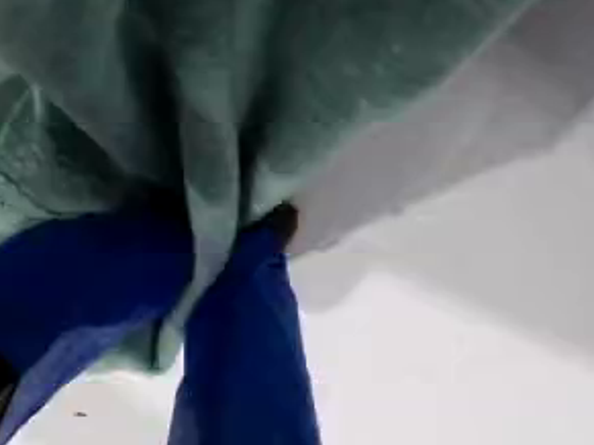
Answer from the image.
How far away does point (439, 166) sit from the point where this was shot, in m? 0.154 m from the camera.
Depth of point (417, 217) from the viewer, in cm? 16.0 cm, roughly.
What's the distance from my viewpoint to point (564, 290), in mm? About 159 mm.
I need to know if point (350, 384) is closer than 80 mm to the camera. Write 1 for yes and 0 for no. 0
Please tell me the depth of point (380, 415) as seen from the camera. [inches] The depth is 7.4 in.
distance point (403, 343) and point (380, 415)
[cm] I'd say 1.9 cm.
